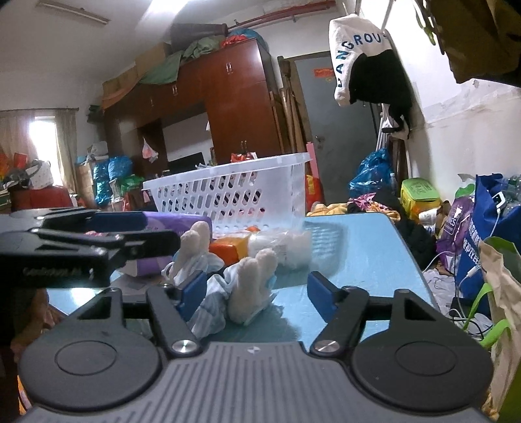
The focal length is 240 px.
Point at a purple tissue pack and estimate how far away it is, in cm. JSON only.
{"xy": [172, 218], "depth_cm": 27.4}
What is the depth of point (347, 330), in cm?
6.5
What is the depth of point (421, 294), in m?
0.17
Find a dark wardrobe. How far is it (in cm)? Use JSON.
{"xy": [212, 107], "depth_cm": 262.6}
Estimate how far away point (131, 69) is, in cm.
283.3
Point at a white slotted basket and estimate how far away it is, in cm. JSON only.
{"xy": [234, 192], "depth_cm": 34.2}
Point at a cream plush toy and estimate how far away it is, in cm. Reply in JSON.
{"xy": [250, 279], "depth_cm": 17.9}
